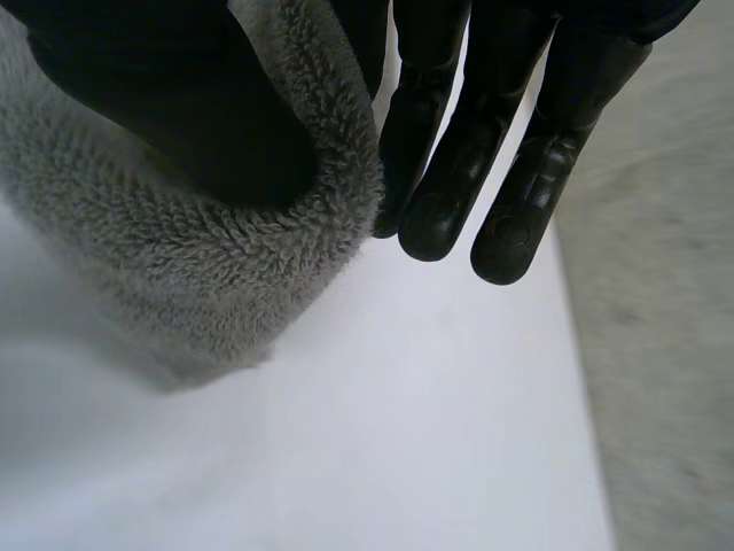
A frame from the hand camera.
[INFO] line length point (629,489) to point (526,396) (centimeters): 21.3
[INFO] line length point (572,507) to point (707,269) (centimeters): 33.8
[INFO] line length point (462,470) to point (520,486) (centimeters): 9.6
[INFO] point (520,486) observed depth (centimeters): 50.6
